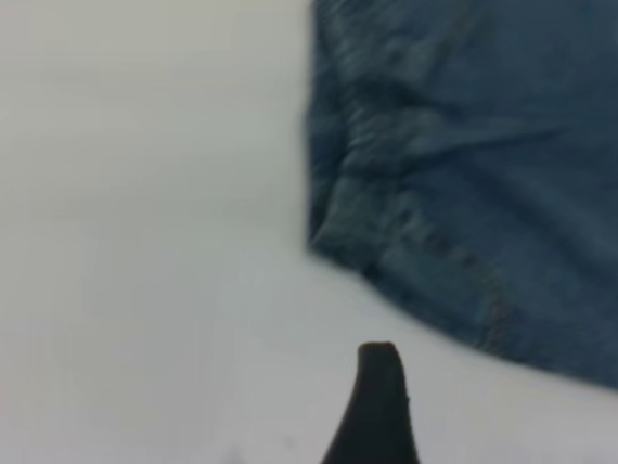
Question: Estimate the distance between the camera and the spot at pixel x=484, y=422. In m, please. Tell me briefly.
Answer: Depth: 0.416 m.

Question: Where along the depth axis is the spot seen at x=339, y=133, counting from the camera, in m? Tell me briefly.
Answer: Close to 0.456 m.

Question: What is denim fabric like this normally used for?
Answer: Making clothing

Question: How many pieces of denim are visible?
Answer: One

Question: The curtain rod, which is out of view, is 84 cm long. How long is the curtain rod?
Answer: 84 cm

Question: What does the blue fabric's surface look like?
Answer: It looks like faded denim with creases and worn, lighter seams.

